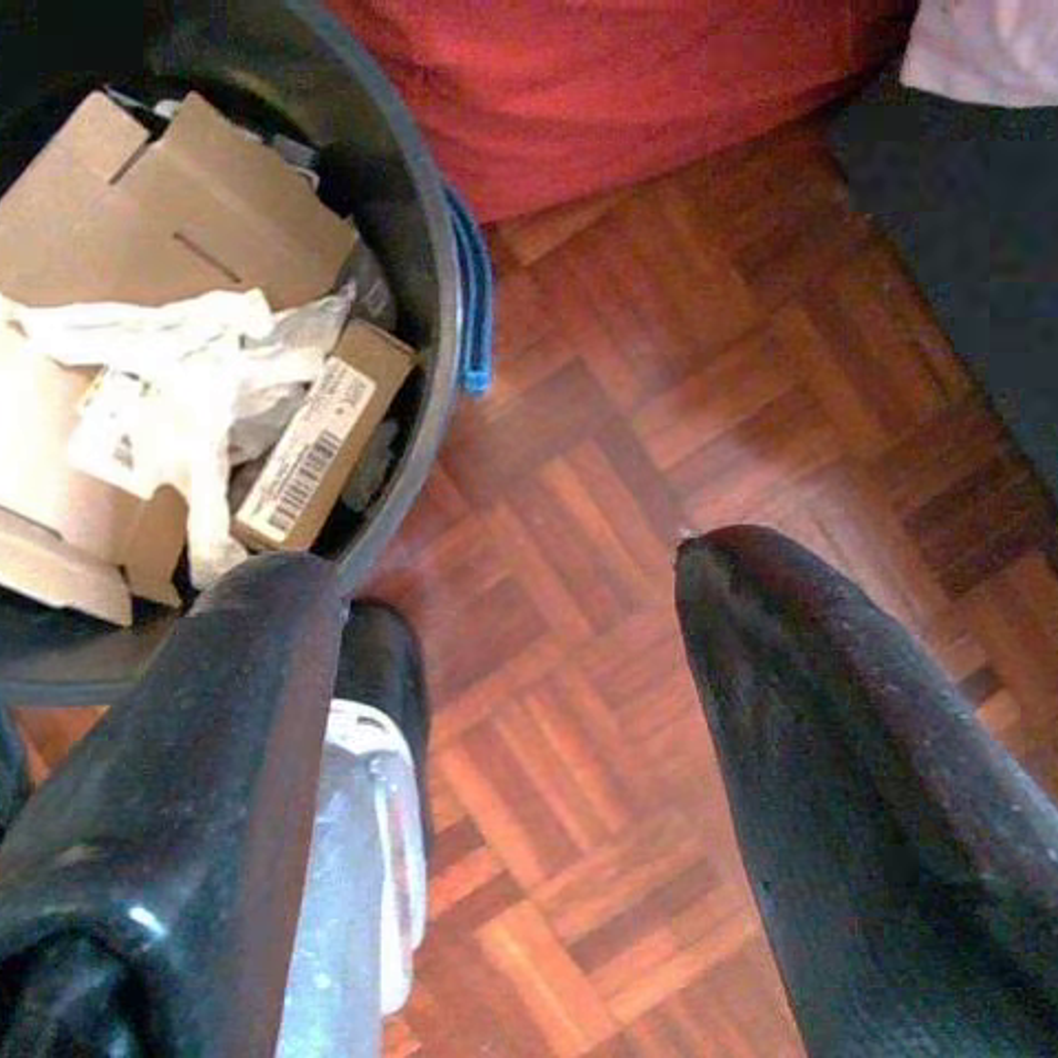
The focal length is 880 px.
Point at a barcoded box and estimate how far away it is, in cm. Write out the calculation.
Location: (316, 433)
Endpoints: (292, 424), (358, 463)
Apparent size = sqrt((358 - 292)^2 + (463 - 424)^2) = 77 px
True size: about 3.8 cm
Distance from the camera = focal length * true size / apparent size = 880 * 3.8 / 77 = 43.4 cm
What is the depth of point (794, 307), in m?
0.62
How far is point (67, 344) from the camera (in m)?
0.44
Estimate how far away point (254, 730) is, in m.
0.07
